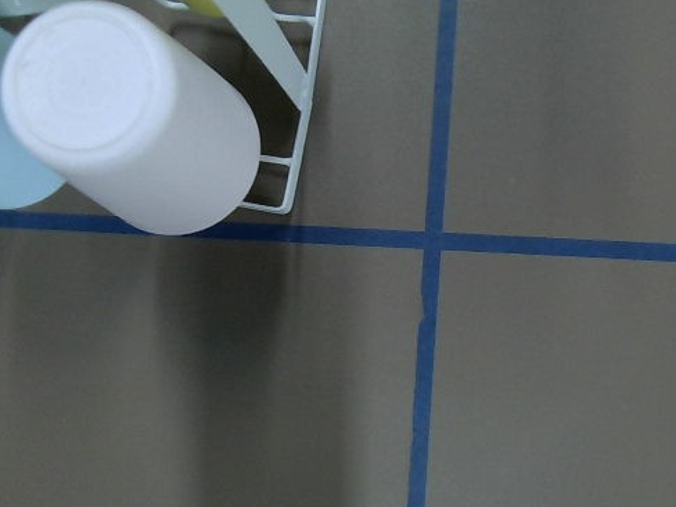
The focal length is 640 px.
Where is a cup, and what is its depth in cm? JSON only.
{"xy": [110, 100], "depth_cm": 20.2}
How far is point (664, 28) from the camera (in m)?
0.349
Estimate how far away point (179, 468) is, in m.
0.360
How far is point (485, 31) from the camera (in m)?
0.353
